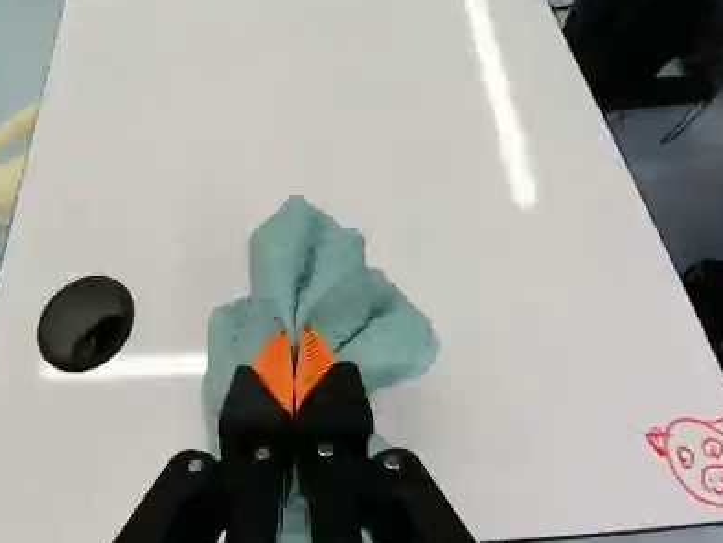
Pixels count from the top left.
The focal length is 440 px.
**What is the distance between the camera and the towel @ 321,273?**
20.3 cm

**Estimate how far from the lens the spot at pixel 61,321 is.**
33.2 cm

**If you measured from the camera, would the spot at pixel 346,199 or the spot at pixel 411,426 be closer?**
The spot at pixel 411,426

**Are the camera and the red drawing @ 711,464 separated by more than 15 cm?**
Yes

